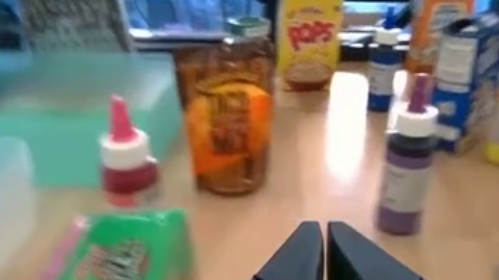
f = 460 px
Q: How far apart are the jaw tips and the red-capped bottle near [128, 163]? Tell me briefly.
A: 7.3 inches away.
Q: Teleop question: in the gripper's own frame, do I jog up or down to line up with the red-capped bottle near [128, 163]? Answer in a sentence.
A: Go down.
